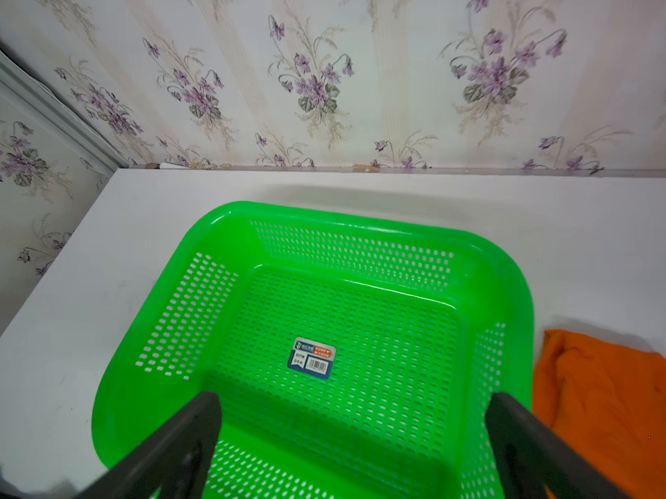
which is nearer, the point at <16, 362> or the point at <518, 222>
the point at <518, 222>
Let me know the depth of the point at <617, 113>.
12.5 inches
Find the distance between the point at <149, 212> and the camera.
21.4 inches
The point at <156, 216>: how much farther than the point at <68, 469>?
6.9 inches
I'm wondering how far the point at <156, 216> is from the point at <68, 469>.
14.0 inches
Camera distance of the point at <398, 254>?
11.7 inches
How much distance lies between the point at <518, 222> and the point at <16, 362>, point to point?
30.0 inches
